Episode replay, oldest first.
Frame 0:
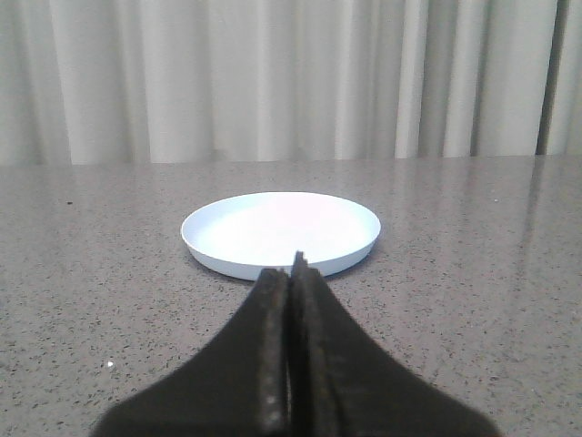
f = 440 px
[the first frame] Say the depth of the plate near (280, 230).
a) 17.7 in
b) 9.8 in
a)
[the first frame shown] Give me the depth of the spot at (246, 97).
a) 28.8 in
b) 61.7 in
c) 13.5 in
a)
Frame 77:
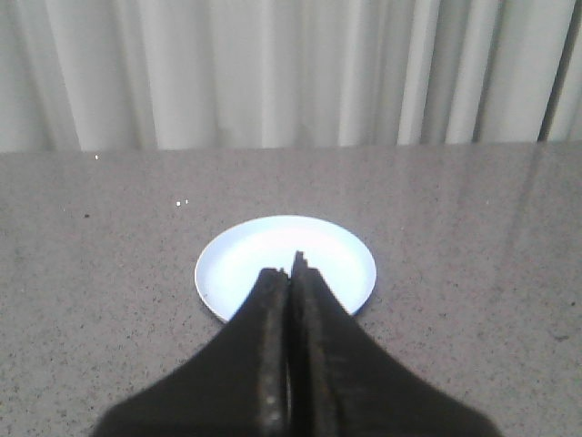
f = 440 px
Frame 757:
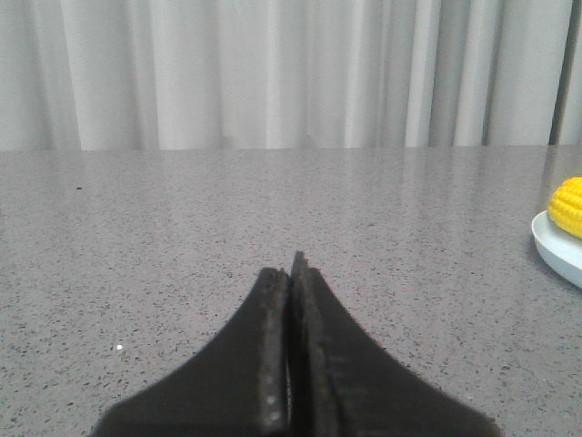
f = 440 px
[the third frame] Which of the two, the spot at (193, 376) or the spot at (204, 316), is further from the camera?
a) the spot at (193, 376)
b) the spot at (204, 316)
b)
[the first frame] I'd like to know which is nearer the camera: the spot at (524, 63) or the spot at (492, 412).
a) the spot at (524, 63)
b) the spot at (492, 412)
b)
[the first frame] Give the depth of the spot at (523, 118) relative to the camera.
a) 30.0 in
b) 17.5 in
a)
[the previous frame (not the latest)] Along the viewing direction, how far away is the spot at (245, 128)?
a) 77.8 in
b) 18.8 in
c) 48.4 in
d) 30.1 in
d)
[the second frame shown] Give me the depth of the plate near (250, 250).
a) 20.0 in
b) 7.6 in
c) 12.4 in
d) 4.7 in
a)
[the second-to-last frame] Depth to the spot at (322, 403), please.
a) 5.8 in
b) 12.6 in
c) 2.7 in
c)
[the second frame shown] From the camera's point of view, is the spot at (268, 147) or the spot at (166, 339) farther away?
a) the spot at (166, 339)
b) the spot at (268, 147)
b)
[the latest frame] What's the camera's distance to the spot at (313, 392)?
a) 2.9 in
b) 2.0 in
a)
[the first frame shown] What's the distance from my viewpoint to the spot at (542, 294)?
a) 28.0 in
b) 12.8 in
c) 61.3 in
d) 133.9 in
b)
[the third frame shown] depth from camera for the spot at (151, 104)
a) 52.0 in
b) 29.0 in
b)
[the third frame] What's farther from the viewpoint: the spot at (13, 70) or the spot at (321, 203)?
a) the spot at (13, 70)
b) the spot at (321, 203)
a)
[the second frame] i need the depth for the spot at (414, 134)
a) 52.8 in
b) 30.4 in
b)
